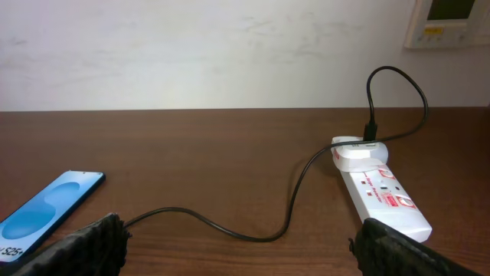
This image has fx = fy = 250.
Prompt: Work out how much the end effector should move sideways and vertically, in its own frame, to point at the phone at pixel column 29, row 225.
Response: left by 0.265 metres, down by 0.155 metres

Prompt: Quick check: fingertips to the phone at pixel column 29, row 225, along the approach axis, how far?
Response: 0.158 metres

